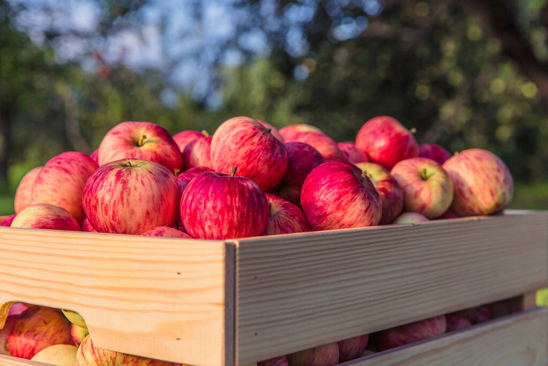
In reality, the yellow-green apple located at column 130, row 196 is seven centimetres wide.
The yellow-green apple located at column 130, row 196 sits sixty centimetres from the camera.
